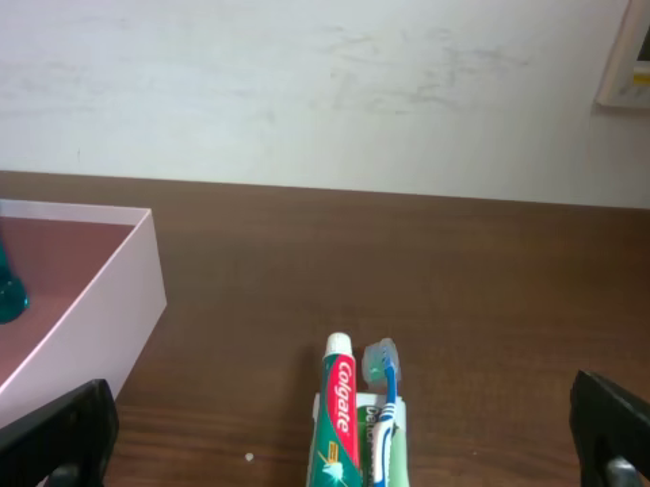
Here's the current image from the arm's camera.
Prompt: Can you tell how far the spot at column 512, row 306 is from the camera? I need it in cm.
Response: 41.0 cm.

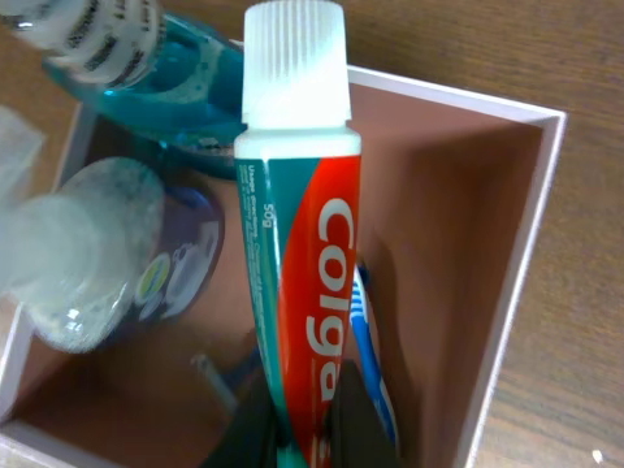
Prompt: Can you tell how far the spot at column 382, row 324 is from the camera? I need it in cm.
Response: 24.8 cm.

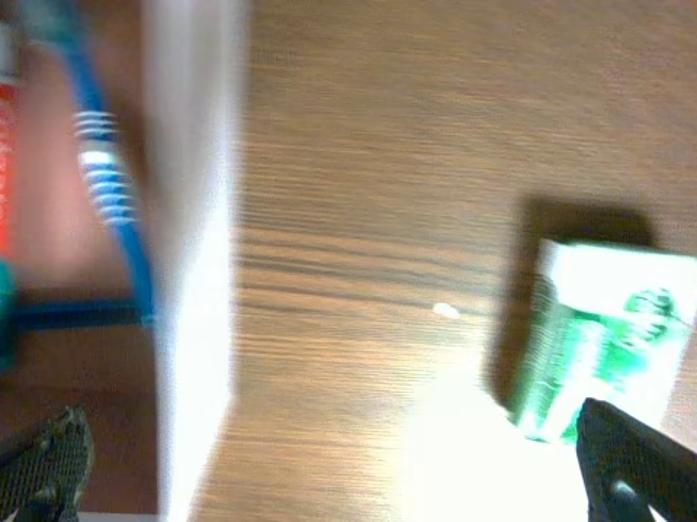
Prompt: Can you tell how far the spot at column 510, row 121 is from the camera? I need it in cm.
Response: 20.2 cm.

